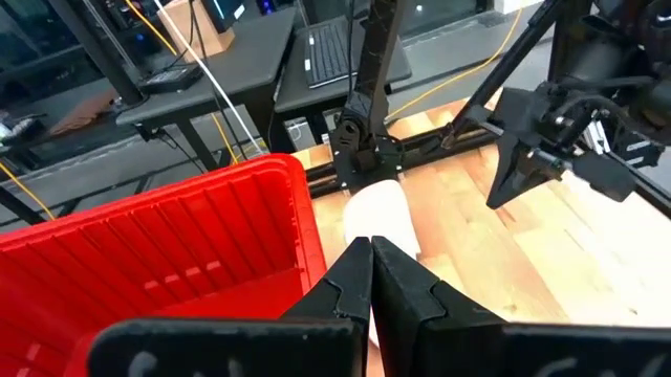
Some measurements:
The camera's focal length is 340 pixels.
How far into the scene is point (269,241), counting from the camera? (Unit: millimeters) Digits only. 501
How much more distant from the viewpoint is point (23,56) than point (521,296)? (Unit: millimeters) Digits only. 2852
Point (303,278) or point (209,357): which one is nearer the camera? point (209,357)
